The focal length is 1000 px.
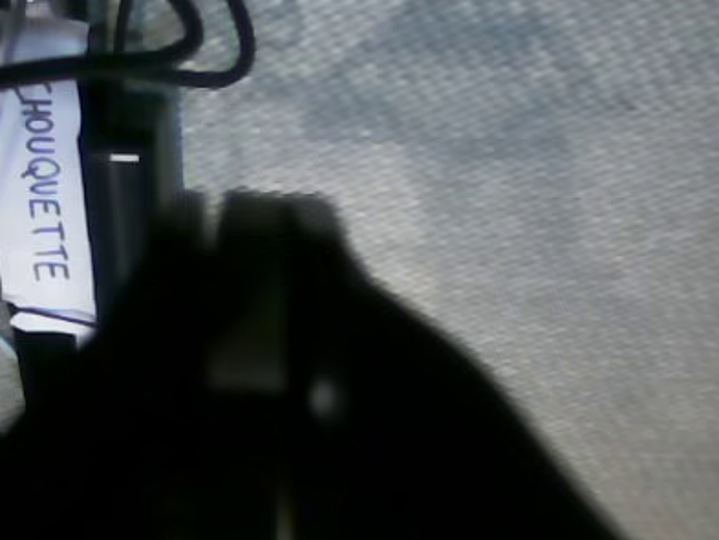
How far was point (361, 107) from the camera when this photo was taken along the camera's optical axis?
576 mm

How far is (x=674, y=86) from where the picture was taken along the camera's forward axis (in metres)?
0.578

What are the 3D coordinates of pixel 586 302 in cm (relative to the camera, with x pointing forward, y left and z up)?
(63.8, -13.8, -2.2)

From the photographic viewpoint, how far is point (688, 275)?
24.85 inches

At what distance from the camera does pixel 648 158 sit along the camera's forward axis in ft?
1.958

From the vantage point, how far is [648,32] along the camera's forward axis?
56.4 cm

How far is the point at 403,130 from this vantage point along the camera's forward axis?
58.2cm

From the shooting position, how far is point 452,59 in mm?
566

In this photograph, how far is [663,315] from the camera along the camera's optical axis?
644mm

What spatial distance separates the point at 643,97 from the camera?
0.581m
